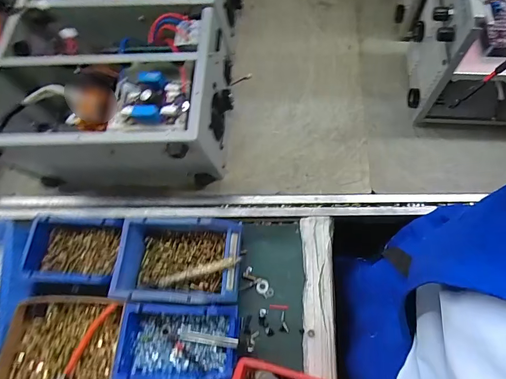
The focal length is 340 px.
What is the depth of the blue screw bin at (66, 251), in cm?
56.8
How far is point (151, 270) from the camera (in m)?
0.511
